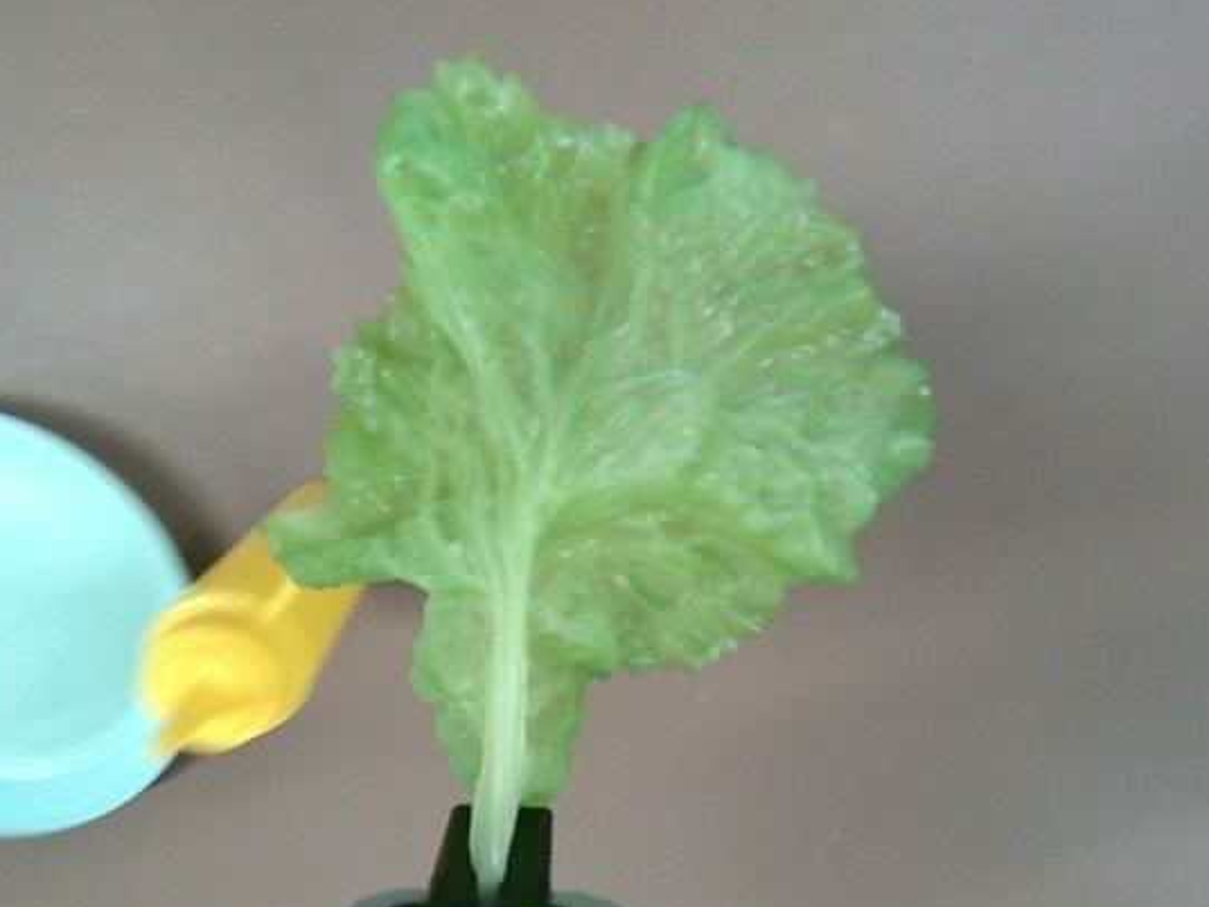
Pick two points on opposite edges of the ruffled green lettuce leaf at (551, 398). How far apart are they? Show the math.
Real span ≈ 11.7 cm
Opposite edges: (330, 586), (807, 182)
Span in the image = √((807 − 330)² + (586 − 182)²) = 625 px
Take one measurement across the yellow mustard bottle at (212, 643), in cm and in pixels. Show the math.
Real span ≈ 4.7 cm
Opposite edges: (160, 615), (307, 695)
Span in the image = √((307 − 160)² + (695 − 615)²) = 167 px
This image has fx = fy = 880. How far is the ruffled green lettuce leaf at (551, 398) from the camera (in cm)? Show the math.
Distance = focal length × real span / span in the image = 880 × 11.7 / 625 = 16.5 cm
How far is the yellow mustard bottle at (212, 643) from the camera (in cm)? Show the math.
Distance = focal length × real span / span in the image = 880 × 4.7 / 167 = 24.8 cm
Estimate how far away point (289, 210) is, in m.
0.344
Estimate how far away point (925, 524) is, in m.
0.391
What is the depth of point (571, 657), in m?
0.163
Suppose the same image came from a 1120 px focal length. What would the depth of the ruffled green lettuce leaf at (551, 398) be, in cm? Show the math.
Distance = focal length × real span / span in the image = 1120 × 11.7 / 625 = 21.0 cm
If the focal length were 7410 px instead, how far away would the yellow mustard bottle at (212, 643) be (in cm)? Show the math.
Distance = focal length × real span / span in the image = 7410 × 4.7 / 167 = 208.5 cm
